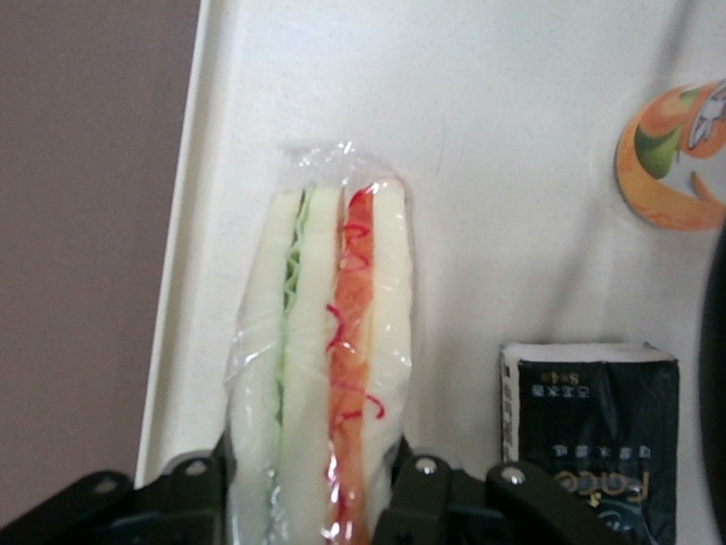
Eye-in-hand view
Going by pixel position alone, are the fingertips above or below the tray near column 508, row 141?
The fingertips appear below the tray near column 508, row 141 in the shot.
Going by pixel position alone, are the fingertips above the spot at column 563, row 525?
Yes.
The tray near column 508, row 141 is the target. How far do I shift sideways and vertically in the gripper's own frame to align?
Go 6.7 cm right and 9.1 cm up.
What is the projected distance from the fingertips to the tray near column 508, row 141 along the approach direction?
Something like 3.4 cm.
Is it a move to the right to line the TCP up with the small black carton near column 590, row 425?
Yes
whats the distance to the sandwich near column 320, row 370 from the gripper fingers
Looks like 3.7 cm.
